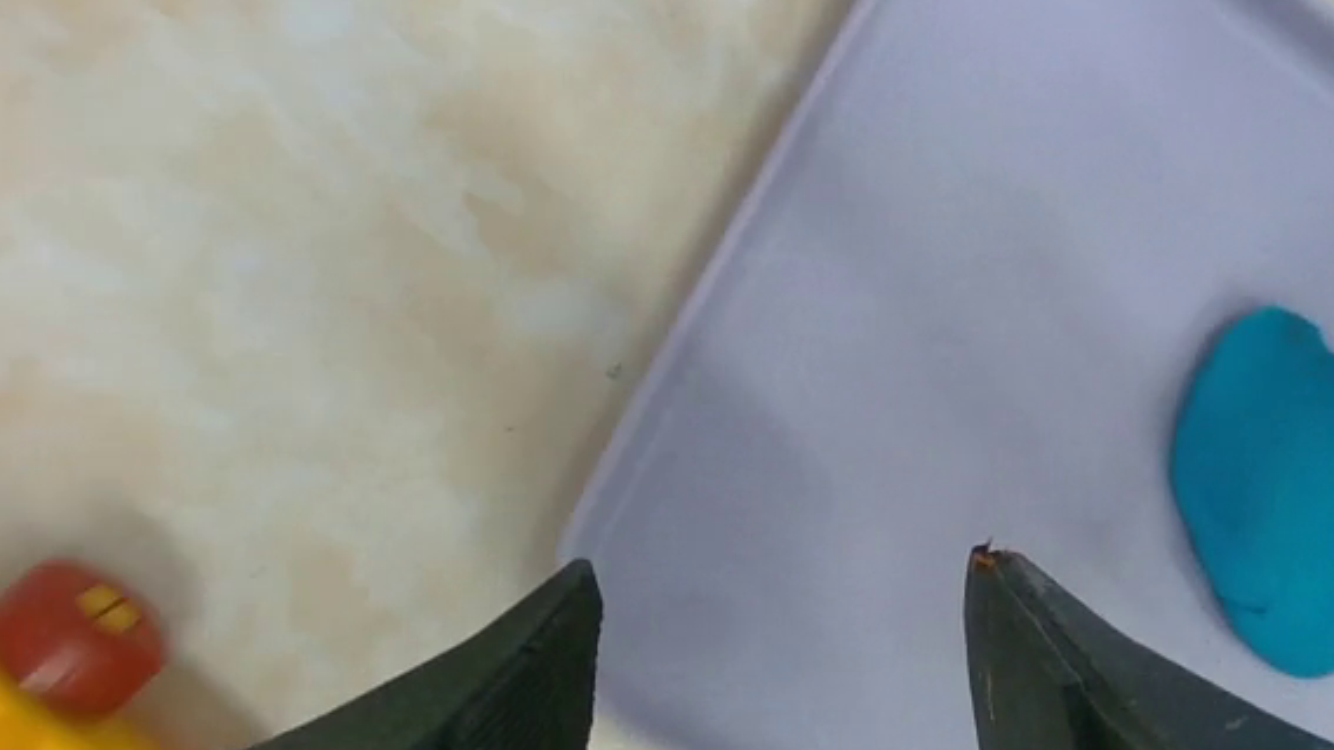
Q1. From this vantage point, how far off is the teal-blue dough seen at <1325, 494> (centimetres)? Number only.
A1. 24.3

Q2. Does the red disc seen at <71, 633> fit in 6 cm of space side to side?
A2. Yes

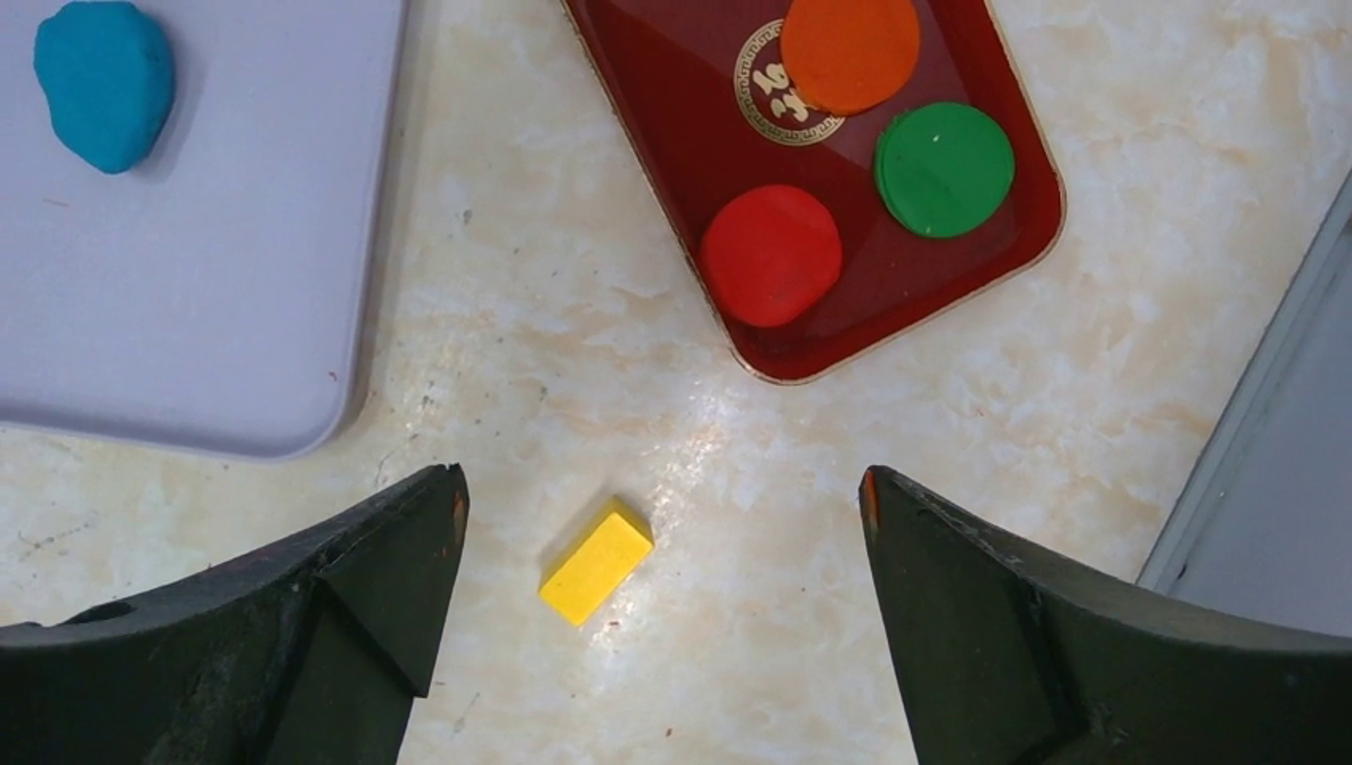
Q3. From this vantage point, how far off is the red disc seen at <772, 238> (centimetres)? Number only.
A3. 30.7

Q4. Does the green disc seen at <946, 152> fit in 14 cm of space side to side?
A4. Yes

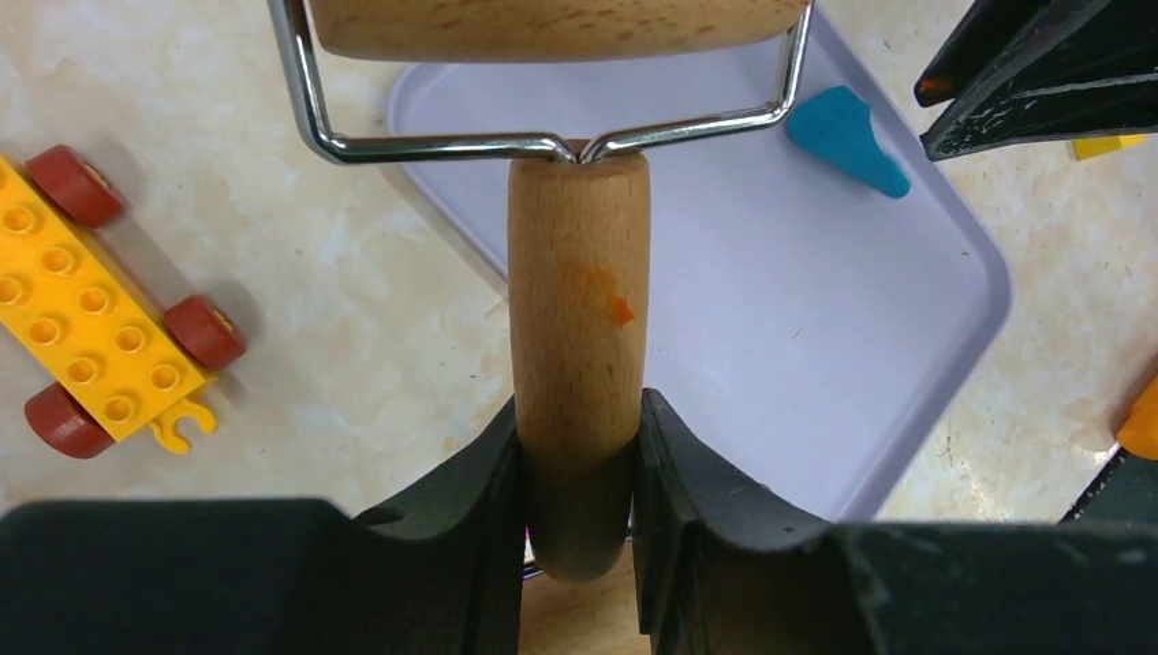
Q5. From this vantage point, how far off is the red disc seen at <62, 173> (centimetres)? Number only.
A5. 19.1

Q6. Does the wooden roller seen at <581, 204> fit in 1 cm of space side to side?
A6. No

